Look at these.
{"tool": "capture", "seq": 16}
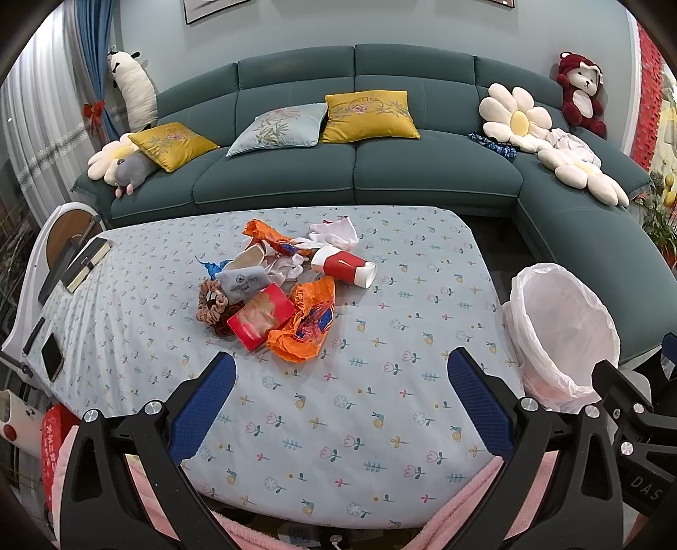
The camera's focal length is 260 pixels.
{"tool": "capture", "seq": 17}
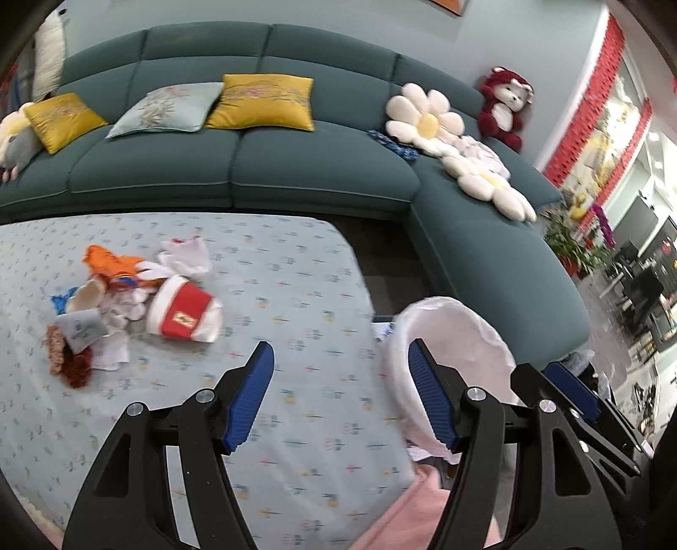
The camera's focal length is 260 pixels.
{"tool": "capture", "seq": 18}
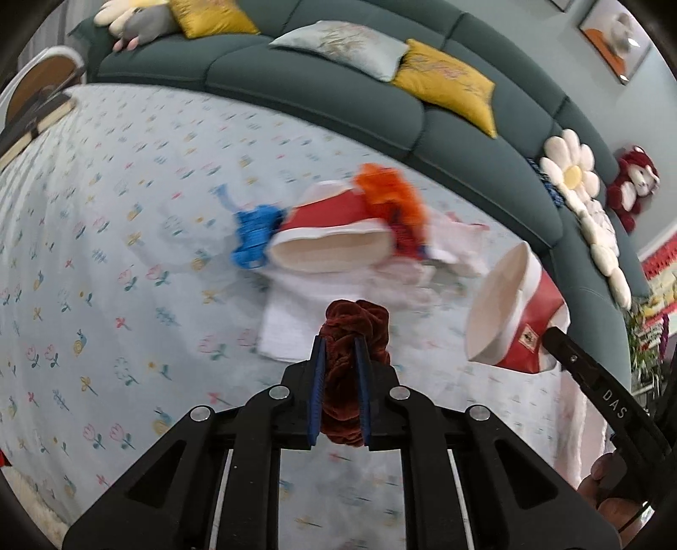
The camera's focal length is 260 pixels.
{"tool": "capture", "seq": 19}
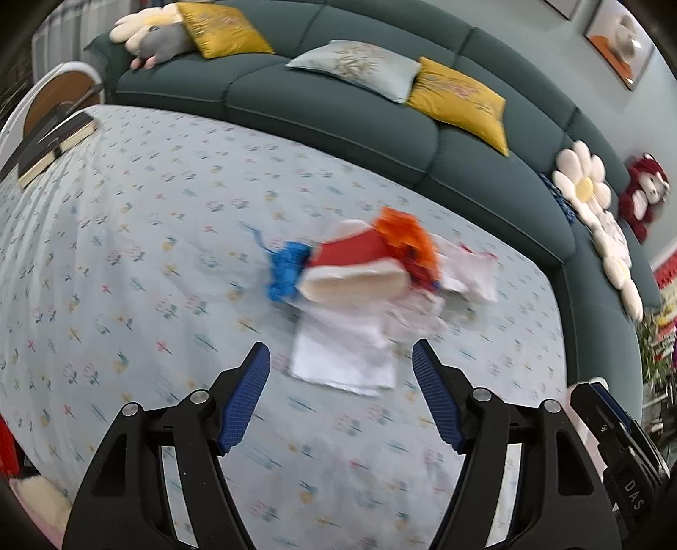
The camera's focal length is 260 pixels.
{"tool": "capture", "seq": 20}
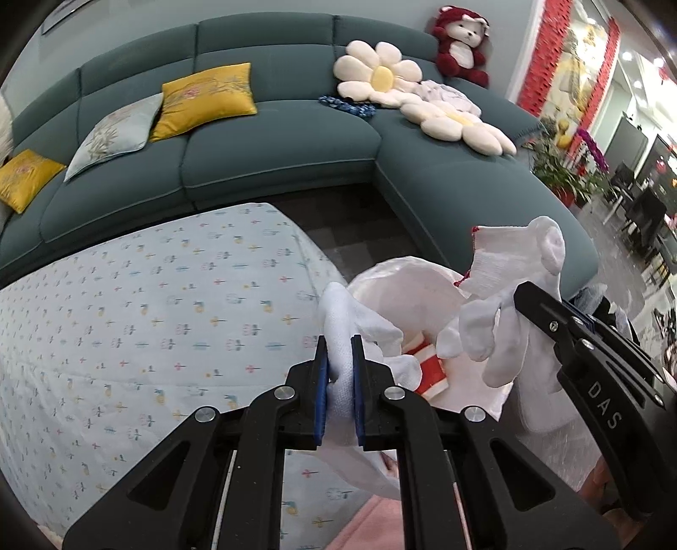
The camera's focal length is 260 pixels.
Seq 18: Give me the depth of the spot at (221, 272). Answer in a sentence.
The depth is 19.9cm.
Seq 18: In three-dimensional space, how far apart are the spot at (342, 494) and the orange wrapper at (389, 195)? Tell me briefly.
Close to 22.3cm.
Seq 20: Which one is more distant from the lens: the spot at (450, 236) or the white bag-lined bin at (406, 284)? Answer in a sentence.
The more distant is the spot at (450, 236).
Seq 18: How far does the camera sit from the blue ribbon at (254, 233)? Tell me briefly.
Around 17.6cm.
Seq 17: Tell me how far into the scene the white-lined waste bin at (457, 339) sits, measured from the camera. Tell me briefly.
Somewhere near 45.5cm.
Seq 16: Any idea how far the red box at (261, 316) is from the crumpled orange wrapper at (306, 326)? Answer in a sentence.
My estimate is 6.3cm.
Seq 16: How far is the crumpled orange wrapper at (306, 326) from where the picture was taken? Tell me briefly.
Depth: 35.8cm.
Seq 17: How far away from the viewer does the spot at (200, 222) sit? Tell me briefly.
42.4cm.
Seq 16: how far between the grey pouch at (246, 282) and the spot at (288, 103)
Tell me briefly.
Somewhere around 126.7cm.
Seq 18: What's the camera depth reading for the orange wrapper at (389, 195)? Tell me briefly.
Approximately 17.0cm.
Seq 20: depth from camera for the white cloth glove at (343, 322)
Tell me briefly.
Around 10.9cm.
